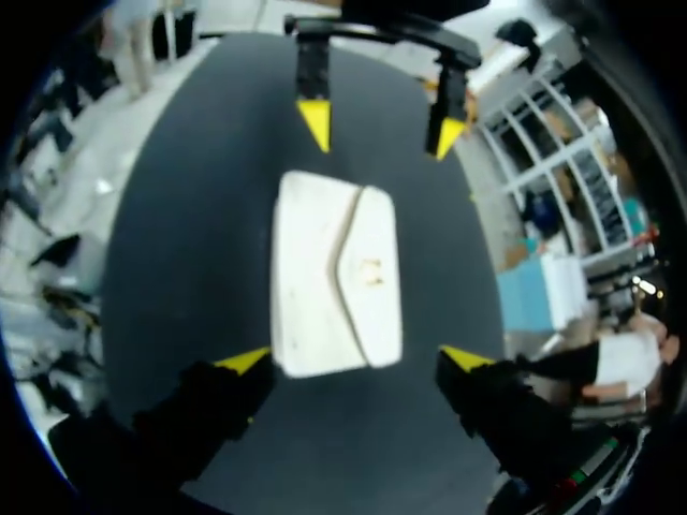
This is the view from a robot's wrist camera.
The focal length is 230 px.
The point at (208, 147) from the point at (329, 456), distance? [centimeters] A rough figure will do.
45 cm
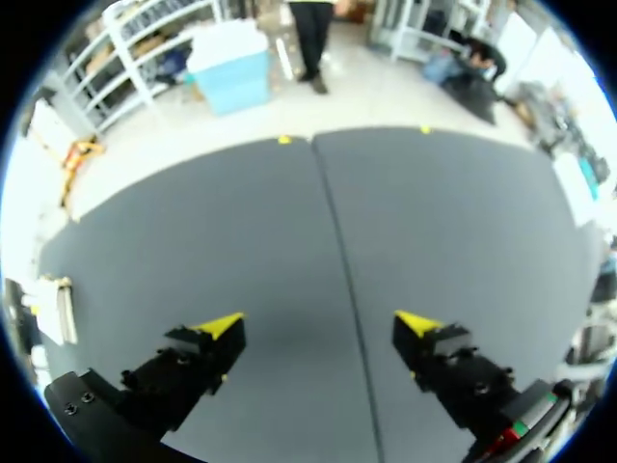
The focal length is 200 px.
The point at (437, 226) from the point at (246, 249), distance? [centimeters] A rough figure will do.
26 cm
